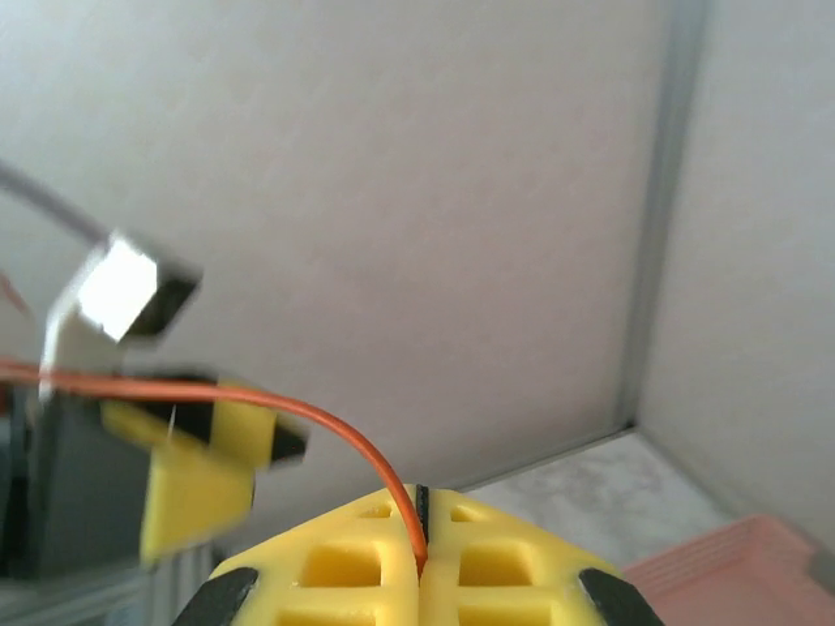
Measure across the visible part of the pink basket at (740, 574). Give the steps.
Physical span ≈ 21.3 cm
Edges: (626, 570), (805, 570)
Span in pixels = 805 - 626 = 179 px
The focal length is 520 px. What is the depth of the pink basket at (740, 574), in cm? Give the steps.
Distance from the camera = focal length * physical span / span in pixels = 520 * 21.3 / 179 = 61.9 cm
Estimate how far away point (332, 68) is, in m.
0.517
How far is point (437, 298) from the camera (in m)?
0.695
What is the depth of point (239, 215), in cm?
55.2
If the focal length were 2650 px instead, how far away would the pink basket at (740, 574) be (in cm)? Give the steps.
Distance from the camera = focal length * physical span / span in pixels = 2650 * 21.3 / 179 = 315.3 cm
